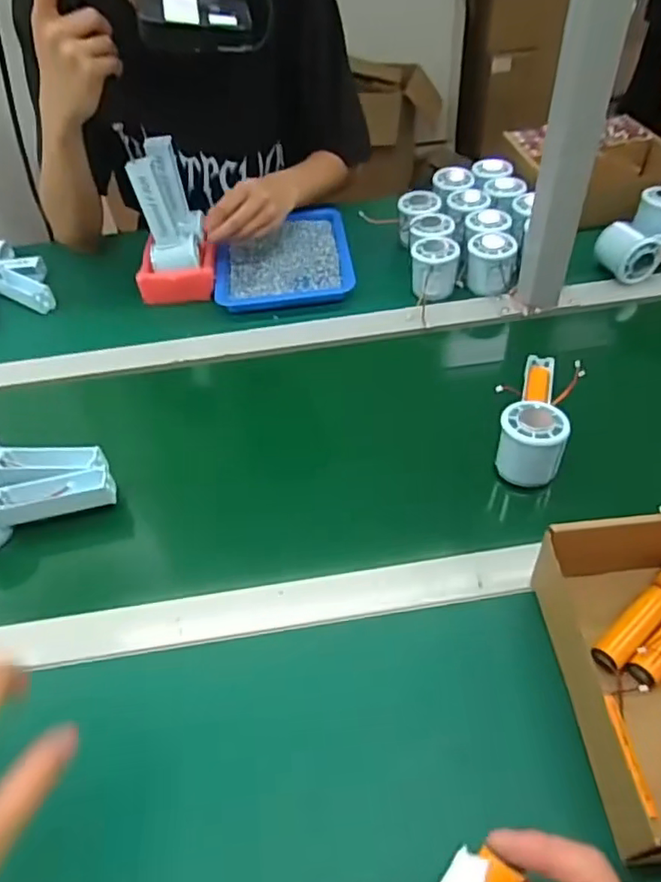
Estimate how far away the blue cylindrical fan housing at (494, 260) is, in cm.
73.5
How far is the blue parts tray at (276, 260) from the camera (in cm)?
81.6
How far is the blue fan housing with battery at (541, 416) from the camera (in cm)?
56.4
